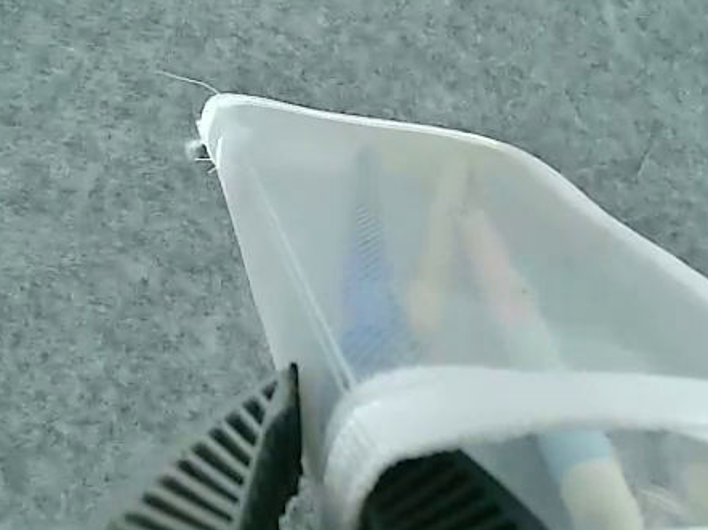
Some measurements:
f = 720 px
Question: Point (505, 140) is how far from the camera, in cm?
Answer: 29

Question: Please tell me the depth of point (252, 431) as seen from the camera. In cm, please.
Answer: 11

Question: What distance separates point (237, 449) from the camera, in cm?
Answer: 11

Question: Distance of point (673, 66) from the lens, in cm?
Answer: 31

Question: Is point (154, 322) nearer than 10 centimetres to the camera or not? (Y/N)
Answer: N.

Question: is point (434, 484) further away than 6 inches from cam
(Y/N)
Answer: N.

